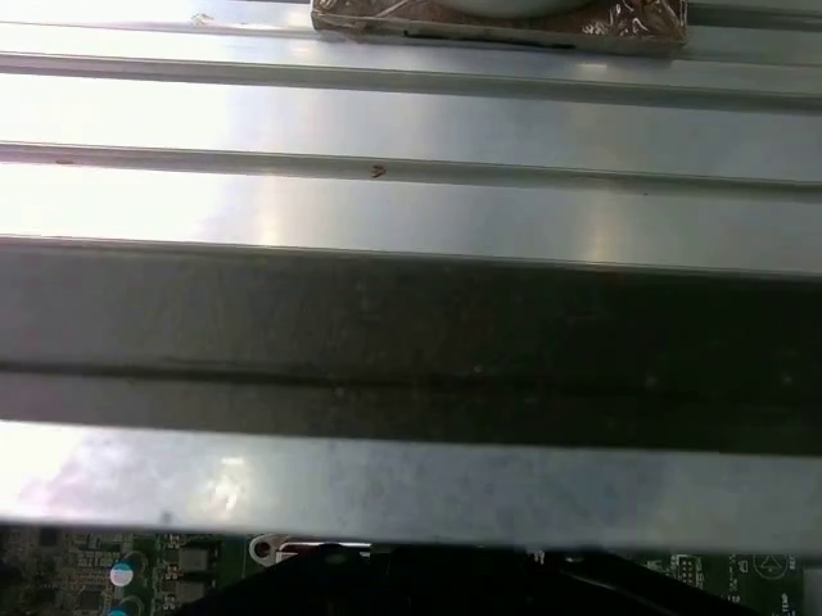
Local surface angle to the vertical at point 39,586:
90 deg
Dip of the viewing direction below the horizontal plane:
83 deg
